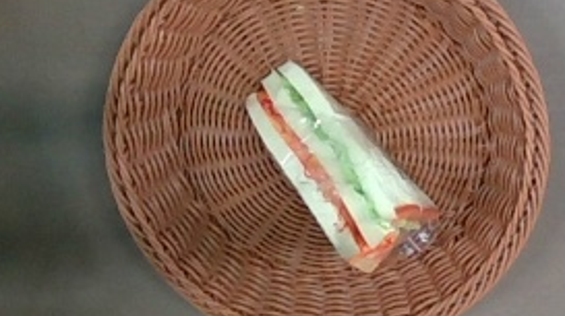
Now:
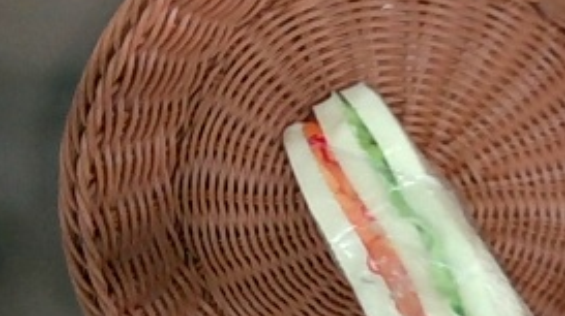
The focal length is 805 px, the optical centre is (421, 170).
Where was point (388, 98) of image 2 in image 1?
[309, 68]
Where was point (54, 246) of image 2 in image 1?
[107, 195]
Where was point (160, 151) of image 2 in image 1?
[167, 125]
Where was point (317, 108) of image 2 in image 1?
[264, 81]
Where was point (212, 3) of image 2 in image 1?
[185, 22]
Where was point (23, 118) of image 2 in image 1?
[72, 116]
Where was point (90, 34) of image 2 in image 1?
[108, 53]
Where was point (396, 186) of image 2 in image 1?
[316, 123]
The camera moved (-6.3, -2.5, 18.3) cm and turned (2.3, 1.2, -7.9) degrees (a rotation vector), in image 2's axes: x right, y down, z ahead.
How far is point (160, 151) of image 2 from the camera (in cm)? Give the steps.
In image 1: (167, 125)
Lens distortion: small
Without the rotation = (167, 125) rotated by (-2.3, -1.2, 7.9) degrees = (155, 121)
Parallax in y = 121 − 151 = -30 px
Pixels from centre = 121 − 170 = -49 px
Depth = (focal length × move down − pixels from centre × move ahead) / parallax = (805 × (-2.5) − (-49) × 18.3) / (-30) = (-2012.5 − (-896.7)) / (-30) = -1115.8 / (-30) = 37.2 cm
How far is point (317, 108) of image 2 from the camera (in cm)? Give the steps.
In image 1: (264, 81)
Lens distortion: small
Without the rotation = (264, 81) rotated by (-2.3, -1.2, 7.9) degrees = (259, 91)
Parallax in x = 259 − 317 = -58 px
Pixels from centre = 259 − 421 = -162 px
Depth = (focal length × move right − pixels from centre × move ahead) / parallax = (805 × (-6.3) − (-162) × 18.3) / (-58) = (-5071.5 − (-2964.6)) / (-58) = -2106.9 / (-58) = 36.3 cm
